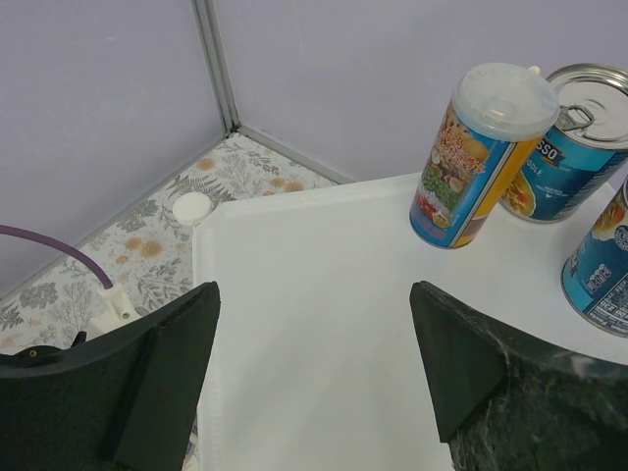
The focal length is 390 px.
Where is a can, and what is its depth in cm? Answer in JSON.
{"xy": [583, 149], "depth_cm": 27.8}
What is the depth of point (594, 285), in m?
0.284
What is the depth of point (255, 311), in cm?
30.0
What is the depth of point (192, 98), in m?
0.832
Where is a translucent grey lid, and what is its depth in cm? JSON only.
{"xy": [502, 100], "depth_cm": 24.0}
